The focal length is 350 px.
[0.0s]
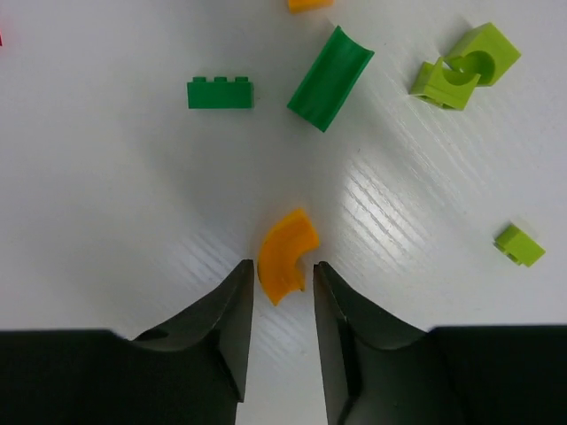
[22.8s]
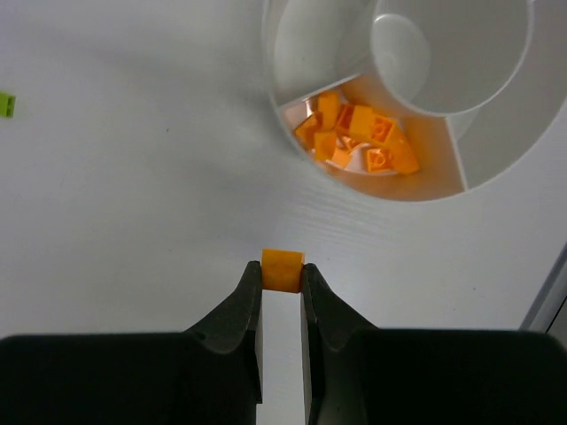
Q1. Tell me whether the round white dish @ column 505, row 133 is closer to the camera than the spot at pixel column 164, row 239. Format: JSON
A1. {"estimate": true}

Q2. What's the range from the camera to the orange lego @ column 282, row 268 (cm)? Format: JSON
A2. {"estimate_cm": 13.3}

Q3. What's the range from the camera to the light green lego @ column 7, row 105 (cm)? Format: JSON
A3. {"estimate_cm": 24.2}

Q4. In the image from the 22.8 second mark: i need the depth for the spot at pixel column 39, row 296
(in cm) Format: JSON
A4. {"estimate_cm": 29.0}

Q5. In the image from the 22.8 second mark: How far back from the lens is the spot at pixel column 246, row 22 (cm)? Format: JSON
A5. {"estimate_cm": 23.5}

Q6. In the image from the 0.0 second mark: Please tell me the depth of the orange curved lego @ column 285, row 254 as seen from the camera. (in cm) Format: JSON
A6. {"estimate_cm": 15.0}

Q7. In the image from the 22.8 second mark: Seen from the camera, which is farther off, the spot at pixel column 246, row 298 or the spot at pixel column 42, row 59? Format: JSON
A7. {"estimate": "spot at pixel column 42, row 59"}

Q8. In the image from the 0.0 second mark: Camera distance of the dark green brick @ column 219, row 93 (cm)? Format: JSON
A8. {"estimate_cm": 12.9}

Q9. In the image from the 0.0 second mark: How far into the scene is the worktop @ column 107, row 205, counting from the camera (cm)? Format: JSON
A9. {"estimate_cm": 14.8}

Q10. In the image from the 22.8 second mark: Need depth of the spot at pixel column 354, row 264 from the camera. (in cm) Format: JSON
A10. {"estimate_cm": 28.9}

